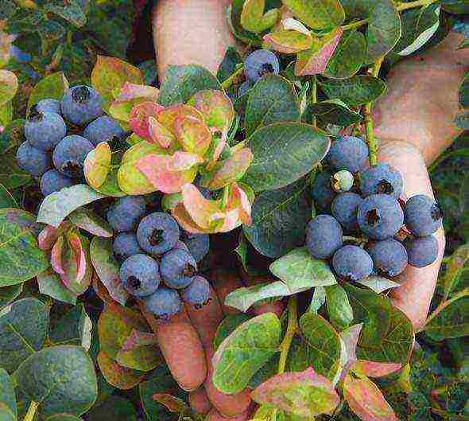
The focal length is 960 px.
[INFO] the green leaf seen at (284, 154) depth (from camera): 0.375 m.
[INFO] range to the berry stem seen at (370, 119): 0.441 m.
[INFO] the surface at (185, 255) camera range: 0.379 m.
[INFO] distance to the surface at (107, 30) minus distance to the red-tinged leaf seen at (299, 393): 0.230 m.
